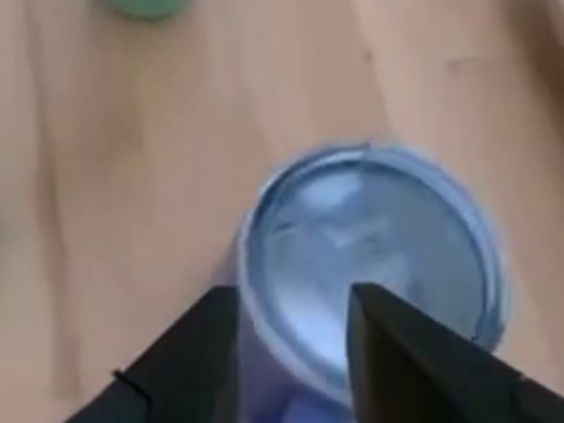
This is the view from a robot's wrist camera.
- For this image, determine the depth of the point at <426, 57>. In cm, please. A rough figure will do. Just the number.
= 44
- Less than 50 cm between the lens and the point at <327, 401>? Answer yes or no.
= Yes.
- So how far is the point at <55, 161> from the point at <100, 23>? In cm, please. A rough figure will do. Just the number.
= 9
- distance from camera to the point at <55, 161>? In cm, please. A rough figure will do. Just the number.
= 36
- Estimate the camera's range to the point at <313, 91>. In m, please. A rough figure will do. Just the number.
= 0.41
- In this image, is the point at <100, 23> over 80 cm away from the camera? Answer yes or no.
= No.
